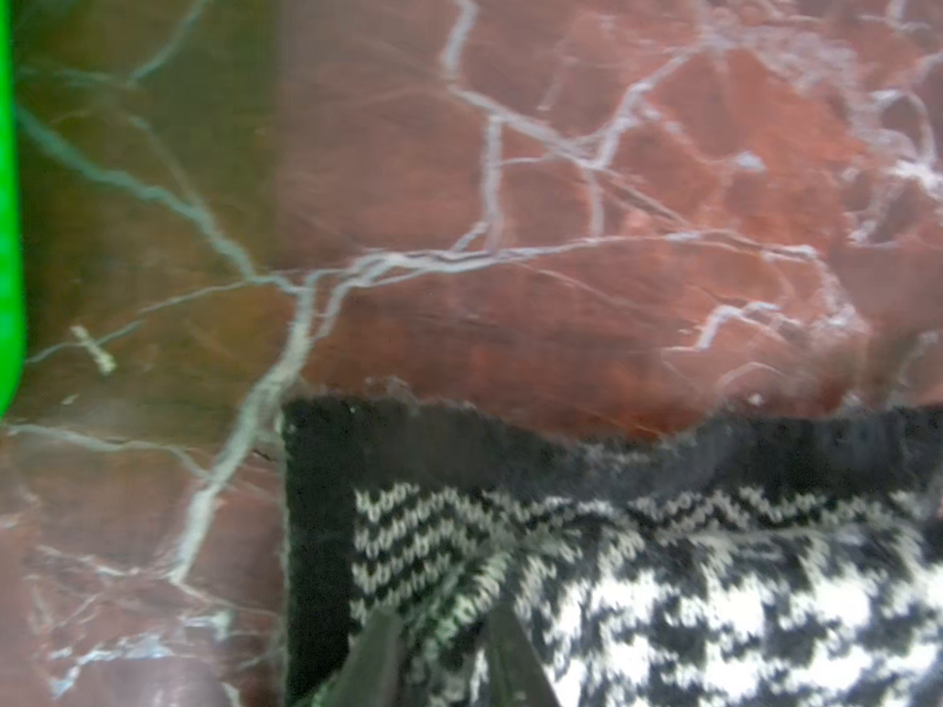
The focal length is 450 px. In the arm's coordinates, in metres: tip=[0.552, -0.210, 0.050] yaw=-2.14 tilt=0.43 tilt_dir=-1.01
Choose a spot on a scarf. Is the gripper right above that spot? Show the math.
Scarf: pixel (674, 600)
Where the gripper would land: (424, 562)
Error right in the image ≈ 0.069 m
Error up in the image ≈ -0.011 m
Image right, in the arm's axes = (cos(yaw), sin(yaw)) = (cos(-2.14), sin(-2.14)) = (-0.539, -0.842)
Image up, in the arm's axes = (-sin(yaw), cos(yaw)) = (0.842, -0.539)
Move = error right × image right + error up × image up = 0.069 × (-0.539, -0.842) + (-0.011) × (0.842, -0.539) = (-0.046, -0.052) m
New position = tip + move = (0.552, -0.210) + (-0.046, -0.052) = (0.506, -0.262) m
Distance to move = √((-0.046)² + (-0.052)²) = 0.069 m
Lined up (within 0.02 m)? 0.069 ≥ 0.02, so no
